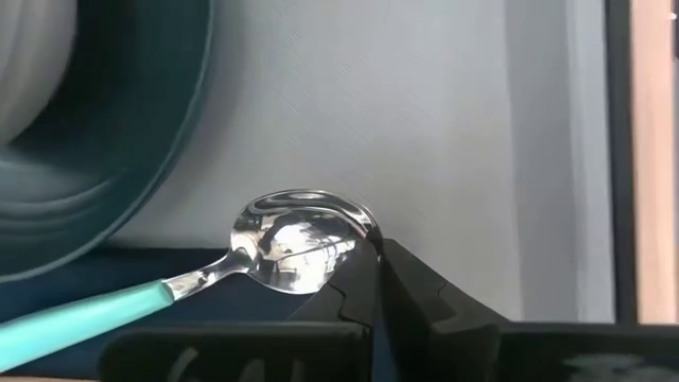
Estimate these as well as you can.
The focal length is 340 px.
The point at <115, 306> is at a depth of 12 cm.
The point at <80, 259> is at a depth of 14 cm.
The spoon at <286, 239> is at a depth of 13 cm.
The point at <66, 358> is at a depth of 13 cm.
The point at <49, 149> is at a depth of 14 cm.
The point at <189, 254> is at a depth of 14 cm.
